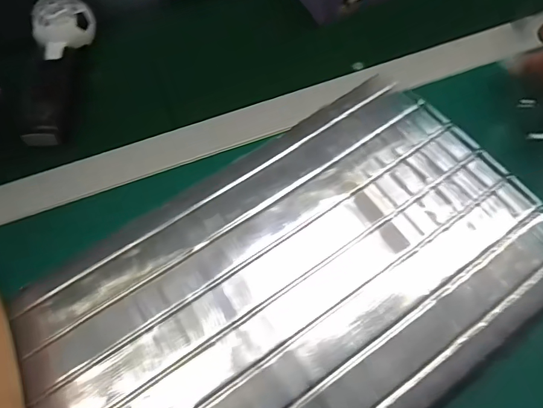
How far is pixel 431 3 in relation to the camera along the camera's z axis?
0.576 metres

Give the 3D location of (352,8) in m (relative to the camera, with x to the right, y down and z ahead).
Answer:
(0.086, -0.214, 0.463)

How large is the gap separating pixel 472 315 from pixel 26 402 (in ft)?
0.791

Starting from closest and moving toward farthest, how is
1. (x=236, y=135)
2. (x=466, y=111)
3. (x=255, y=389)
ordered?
(x=255, y=389) → (x=466, y=111) → (x=236, y=135)

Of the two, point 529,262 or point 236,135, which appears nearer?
point 529,262

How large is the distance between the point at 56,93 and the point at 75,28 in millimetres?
69

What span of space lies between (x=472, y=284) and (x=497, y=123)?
22.8 centimetres

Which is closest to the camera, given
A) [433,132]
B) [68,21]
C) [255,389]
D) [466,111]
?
[255,389]

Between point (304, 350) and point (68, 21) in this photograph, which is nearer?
point (304, 350)

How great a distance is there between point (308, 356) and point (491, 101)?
320 millimetres

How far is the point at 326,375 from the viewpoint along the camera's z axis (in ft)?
0.775

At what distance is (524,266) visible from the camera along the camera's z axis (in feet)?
0.873

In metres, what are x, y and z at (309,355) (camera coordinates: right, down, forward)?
(0.019, 0.082, 0.239)

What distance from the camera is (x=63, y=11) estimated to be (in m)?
0.384

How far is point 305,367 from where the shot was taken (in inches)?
9.28

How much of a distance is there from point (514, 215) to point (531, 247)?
0.021 metres

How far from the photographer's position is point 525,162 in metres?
0.423

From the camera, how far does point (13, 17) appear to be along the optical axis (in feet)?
1.658

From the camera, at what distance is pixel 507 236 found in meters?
0.272

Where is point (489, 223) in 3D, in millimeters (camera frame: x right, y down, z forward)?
(132, 11, 278)

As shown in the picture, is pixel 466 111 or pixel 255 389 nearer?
pixel 255 389

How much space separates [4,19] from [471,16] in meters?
0.600

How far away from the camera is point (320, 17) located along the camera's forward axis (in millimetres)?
473
